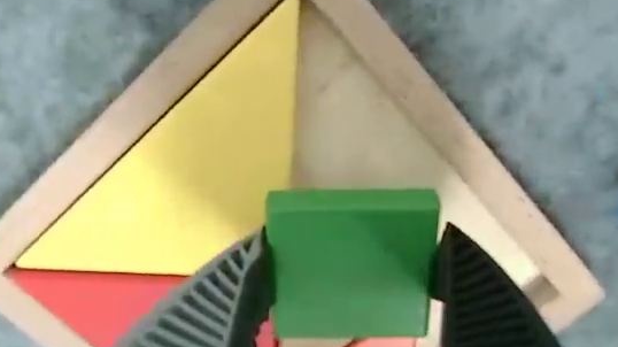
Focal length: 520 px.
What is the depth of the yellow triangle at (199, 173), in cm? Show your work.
True span ~ 3.2 cm
Opposite edges: (153, 126), (253, 228)
Span in pixels = sqrt((253 - 153)**2 + (228 - 126)**2) = 143 px
Depth = focal length * true span / span in pixels = 520 * 3.2 / 143 = 11.6 cm
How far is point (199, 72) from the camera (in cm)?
11.3
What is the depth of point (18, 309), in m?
0.13
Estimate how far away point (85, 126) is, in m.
0.12
